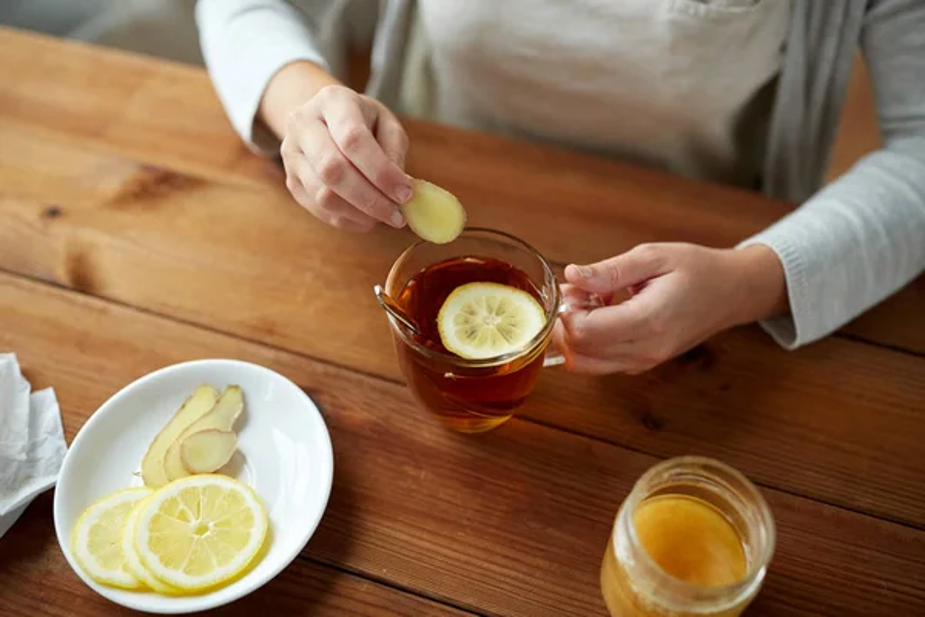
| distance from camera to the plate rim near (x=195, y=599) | 0.581 meters. |
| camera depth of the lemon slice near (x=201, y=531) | 0.591 meters. |
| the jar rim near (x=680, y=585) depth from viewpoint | 0.540 meters. |
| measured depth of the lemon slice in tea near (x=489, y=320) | 0.624 meters. |
